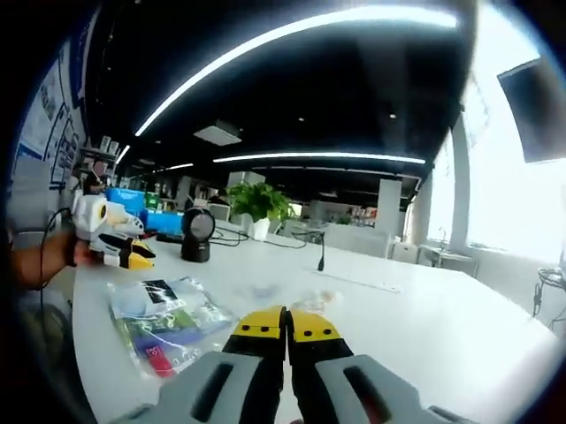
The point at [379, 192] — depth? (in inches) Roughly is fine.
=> around 188 in
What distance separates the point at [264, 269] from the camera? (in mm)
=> around 484 mm
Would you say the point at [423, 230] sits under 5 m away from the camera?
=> yep
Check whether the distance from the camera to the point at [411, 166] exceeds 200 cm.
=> yep
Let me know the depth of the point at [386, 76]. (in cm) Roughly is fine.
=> around 160 cm
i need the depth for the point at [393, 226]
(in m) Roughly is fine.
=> around 4.63 m
